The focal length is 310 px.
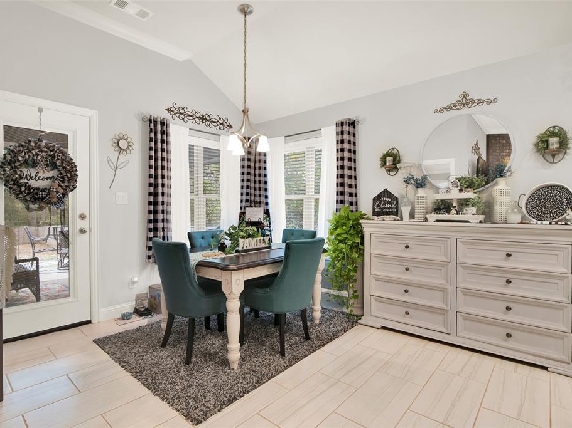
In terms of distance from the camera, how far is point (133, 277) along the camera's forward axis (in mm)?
3430

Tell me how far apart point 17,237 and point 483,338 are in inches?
161

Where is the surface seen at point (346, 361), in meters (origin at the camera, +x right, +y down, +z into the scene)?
(0.48, 1.17, 2.47)

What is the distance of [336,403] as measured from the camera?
1934 mm

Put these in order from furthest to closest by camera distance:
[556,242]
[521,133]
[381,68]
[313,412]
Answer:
1. [381,68]
2. [521,133]
3. [556,242]
4. [313,412]

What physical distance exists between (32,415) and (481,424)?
2561mm

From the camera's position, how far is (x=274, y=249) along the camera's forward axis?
302cm

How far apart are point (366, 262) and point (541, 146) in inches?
69.9

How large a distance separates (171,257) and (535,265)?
2.75 metres

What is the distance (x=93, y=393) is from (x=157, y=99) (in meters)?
3.02

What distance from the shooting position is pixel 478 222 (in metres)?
2.73

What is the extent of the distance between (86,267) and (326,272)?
269 centimetres

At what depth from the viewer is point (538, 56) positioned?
2675mm

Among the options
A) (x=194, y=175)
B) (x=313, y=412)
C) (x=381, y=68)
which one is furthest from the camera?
(x=194, y=175)

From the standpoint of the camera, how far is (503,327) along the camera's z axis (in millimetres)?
2546

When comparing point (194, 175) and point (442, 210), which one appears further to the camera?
point (194, 175)

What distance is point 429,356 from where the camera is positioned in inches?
101

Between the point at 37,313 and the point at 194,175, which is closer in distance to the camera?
the point at 37,313

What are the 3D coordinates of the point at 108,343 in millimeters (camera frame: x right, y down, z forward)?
(-1555, 1129, 2636)

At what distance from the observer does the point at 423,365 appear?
7.97 feet

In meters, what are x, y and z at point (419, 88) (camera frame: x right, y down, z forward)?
(1.39, -1.31, 3.29)

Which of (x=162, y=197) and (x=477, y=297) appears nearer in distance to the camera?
(x=477, y=297)

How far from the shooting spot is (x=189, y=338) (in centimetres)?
230
